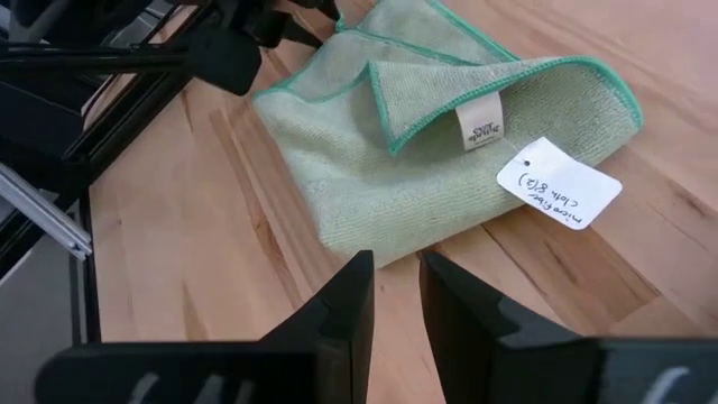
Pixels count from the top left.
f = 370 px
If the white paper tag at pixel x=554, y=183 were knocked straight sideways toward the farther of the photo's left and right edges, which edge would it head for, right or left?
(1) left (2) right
(1) left
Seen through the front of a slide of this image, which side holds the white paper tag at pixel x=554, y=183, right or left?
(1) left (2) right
(2) right
